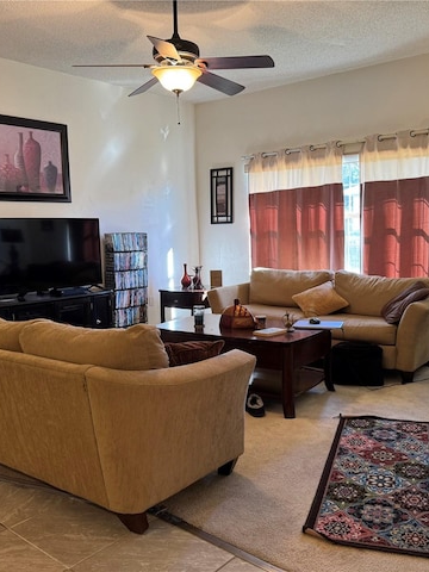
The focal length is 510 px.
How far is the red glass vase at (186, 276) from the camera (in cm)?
591.4
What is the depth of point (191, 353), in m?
2.496
